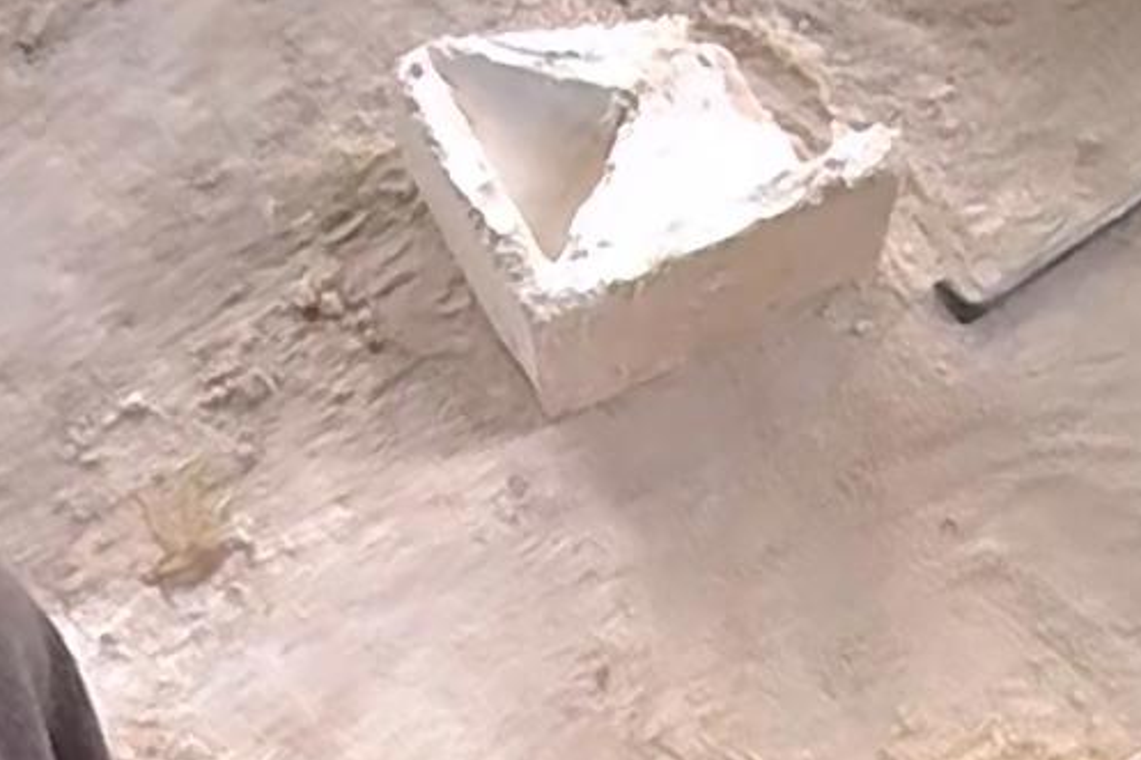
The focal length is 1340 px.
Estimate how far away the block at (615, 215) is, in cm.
67.8
